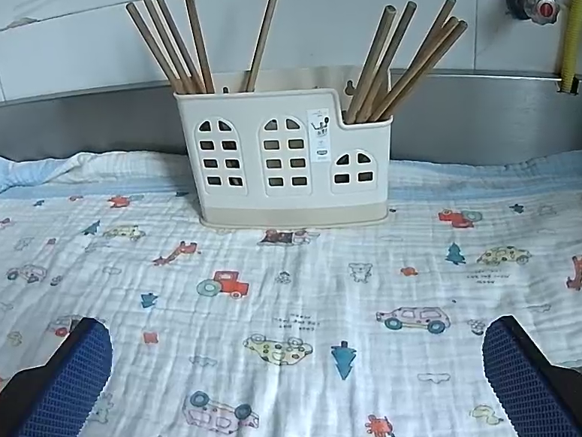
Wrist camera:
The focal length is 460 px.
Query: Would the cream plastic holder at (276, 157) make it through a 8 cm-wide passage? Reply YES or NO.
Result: NO
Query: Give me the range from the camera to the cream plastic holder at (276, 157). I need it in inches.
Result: 16.6 in
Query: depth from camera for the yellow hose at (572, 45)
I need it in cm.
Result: 46.7 cm
